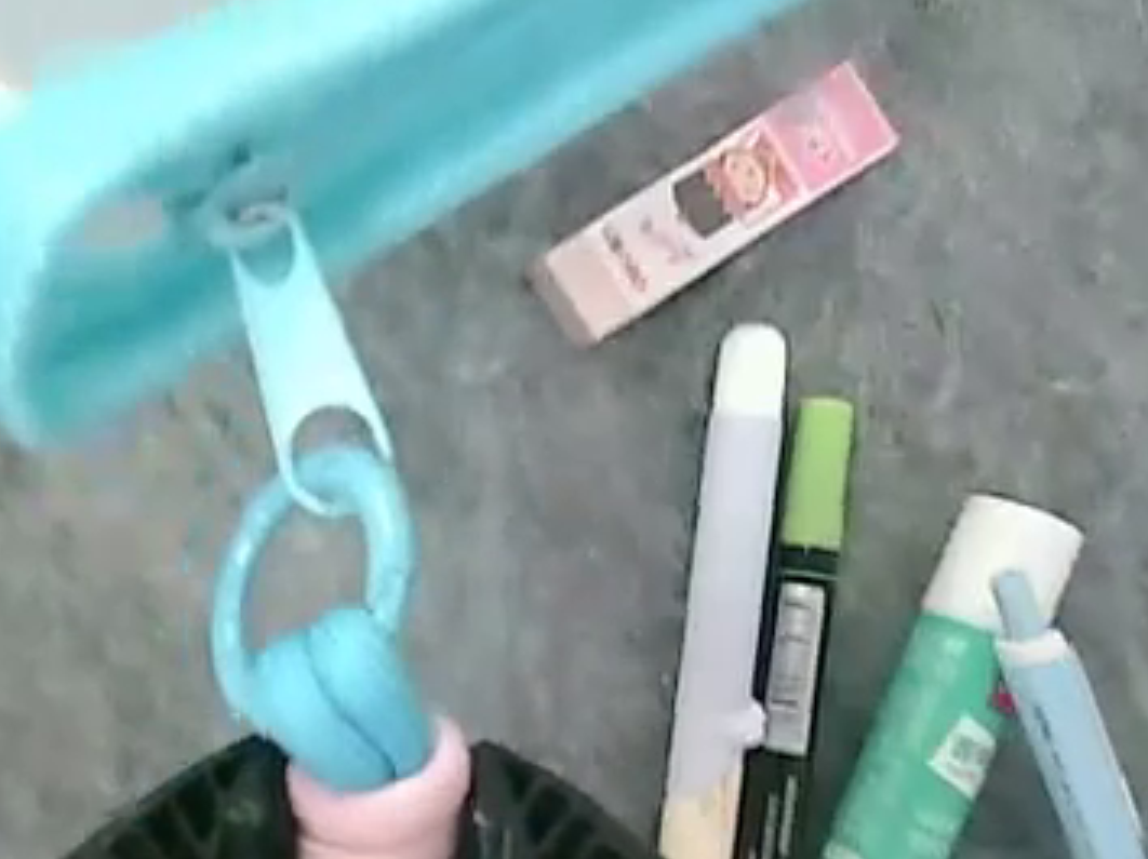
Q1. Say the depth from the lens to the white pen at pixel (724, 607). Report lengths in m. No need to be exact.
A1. Somewhere near 0.24 meters.

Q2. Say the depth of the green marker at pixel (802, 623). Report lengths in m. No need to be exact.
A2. Somewhere near 0.25 meters.

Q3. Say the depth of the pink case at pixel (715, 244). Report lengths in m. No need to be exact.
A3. Somewhere near 0.23 meters.

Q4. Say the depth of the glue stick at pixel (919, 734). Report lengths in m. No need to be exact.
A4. Somewhere near 0.24 meters.

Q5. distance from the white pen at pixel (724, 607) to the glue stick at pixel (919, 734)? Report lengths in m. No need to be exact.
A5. It comes to 0.04 meters.

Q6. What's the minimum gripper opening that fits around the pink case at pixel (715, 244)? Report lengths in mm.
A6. Looks like 16 millimeters.

